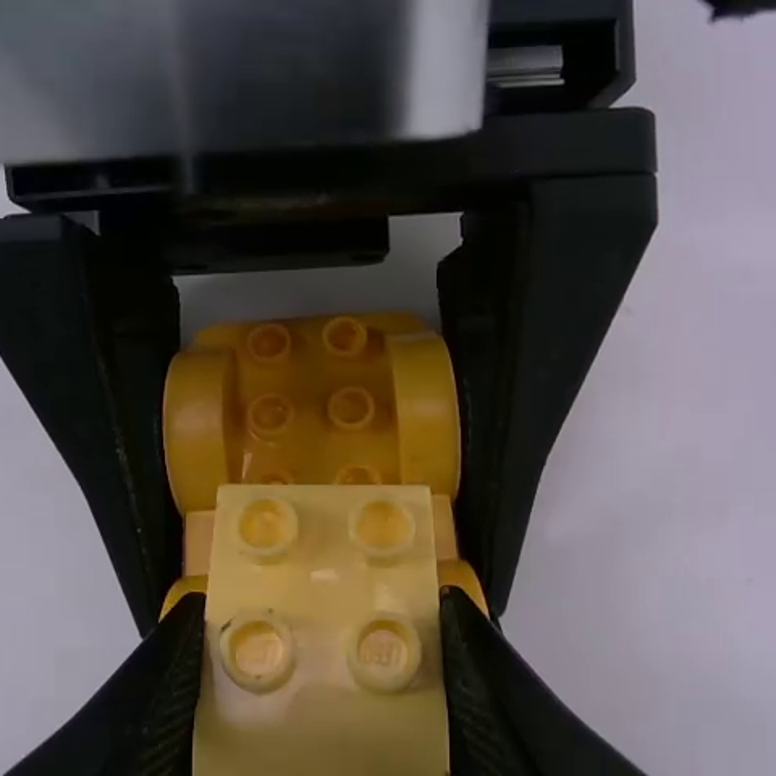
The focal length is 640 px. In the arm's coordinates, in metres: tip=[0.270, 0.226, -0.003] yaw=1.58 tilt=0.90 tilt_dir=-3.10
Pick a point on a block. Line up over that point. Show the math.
Block: pixel (322, 621)
Spot straight below the gripper: (320, 627)
Gap right in the picture ≈ 0.000 m
Gap up in the picture ≈ 0.000 m
Picture right, in the arm's axes = (cos(yaw), sin(yaw)) = (cos(1.58), sin(1.58)) = (-0.009, 1.000)
Picture up, in the arm's axes = (-sin(yaw), cos(yaw)) = (-1.000, -0.009)
Move = gap right * picture right + gap up * picture up = 0.000 * (-0.009, 1.000) + 0.000 * (-1.000, -0.009) = (0.000, 0.000) m
New position = tip + move = (0.270, 0.226) + (0.000, 0.000) = (0.270, 0.226) m
Distance to move = sqrt(0.000^2 + 0.000^2) = 0.000 m
Lined up already (within 0.02 m)? 0.000 < 0.02, so yes
